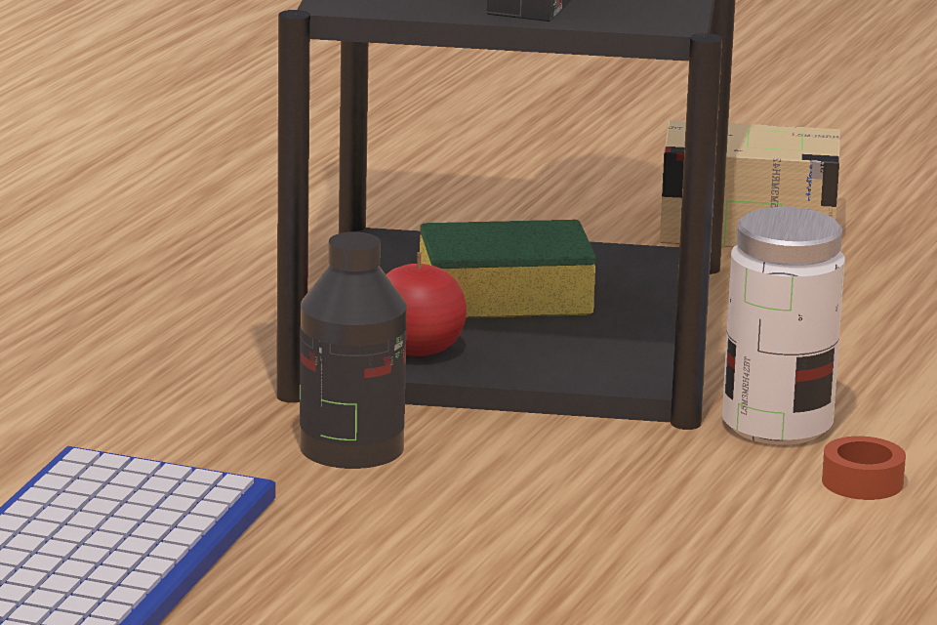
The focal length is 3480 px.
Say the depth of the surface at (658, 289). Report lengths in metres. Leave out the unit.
2.26

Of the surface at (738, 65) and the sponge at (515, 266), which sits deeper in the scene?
surface at (738, 65)

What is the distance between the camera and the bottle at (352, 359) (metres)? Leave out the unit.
2.00

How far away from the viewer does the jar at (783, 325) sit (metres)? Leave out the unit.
2.03

